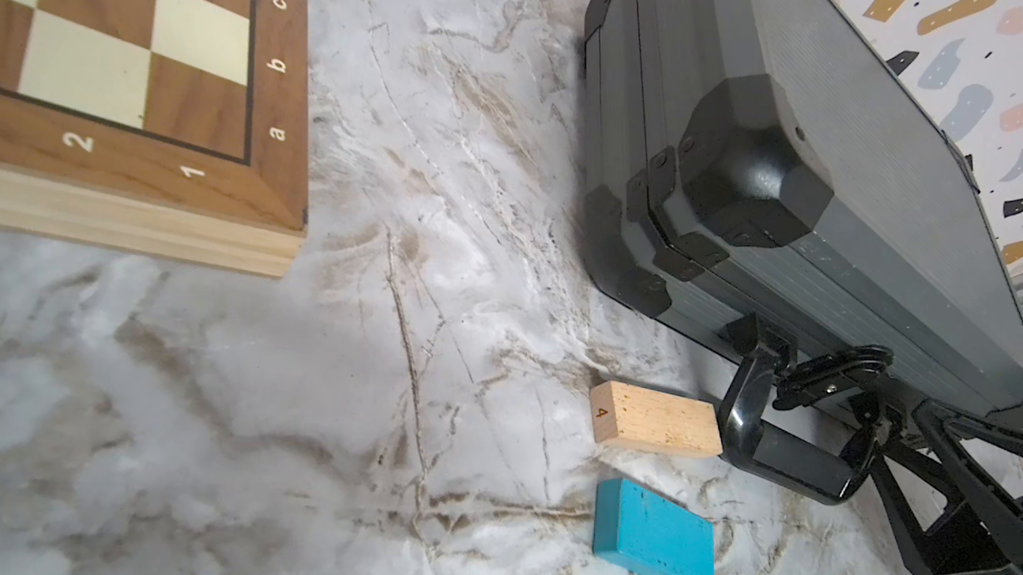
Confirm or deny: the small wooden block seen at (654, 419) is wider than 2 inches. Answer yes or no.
no
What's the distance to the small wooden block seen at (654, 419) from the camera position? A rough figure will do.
The photo places the small wooden block seen at (654, 419) at a depth of 10 inches.
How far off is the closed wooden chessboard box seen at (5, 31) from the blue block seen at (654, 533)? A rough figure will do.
Going straight from the blue block seen at (654, 533) to the closed wooden chessboard box covers 10 inches.
